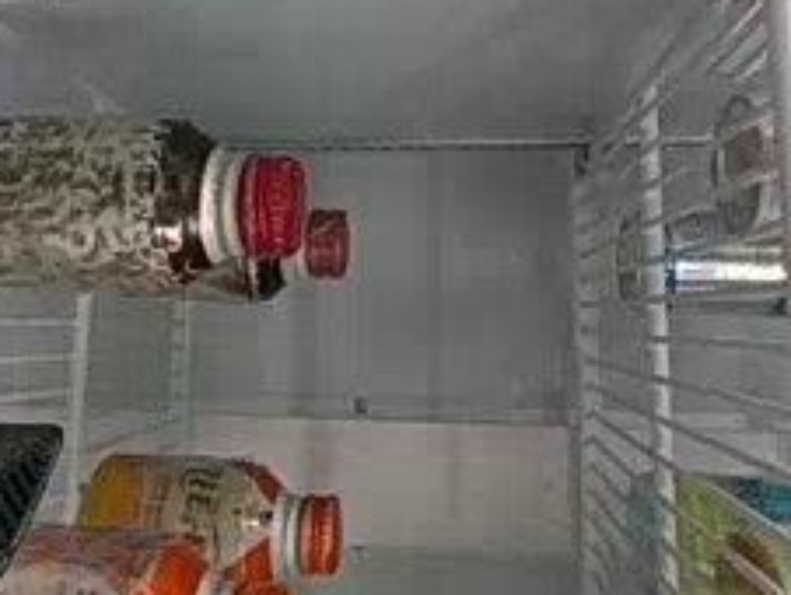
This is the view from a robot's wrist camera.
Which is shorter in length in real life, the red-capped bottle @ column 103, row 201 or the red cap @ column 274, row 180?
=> The red cap
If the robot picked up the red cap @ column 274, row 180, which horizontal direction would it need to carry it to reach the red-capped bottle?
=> Left
